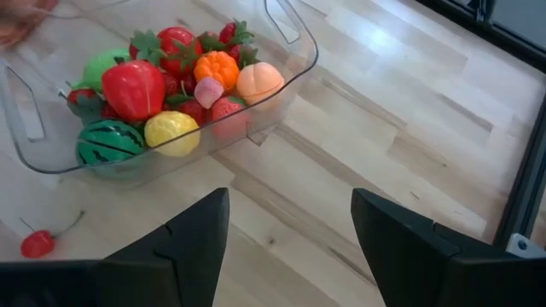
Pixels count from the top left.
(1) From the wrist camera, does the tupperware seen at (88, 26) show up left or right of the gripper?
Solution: left
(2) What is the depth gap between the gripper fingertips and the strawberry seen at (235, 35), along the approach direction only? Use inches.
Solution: 11.0 in
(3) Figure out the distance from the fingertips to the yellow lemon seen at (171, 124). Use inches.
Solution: 8.1 in
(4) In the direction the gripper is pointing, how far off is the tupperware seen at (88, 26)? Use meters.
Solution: 0.306 m
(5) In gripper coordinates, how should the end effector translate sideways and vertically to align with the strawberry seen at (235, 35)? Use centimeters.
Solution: left 5.7 cm, up 7.2 cm
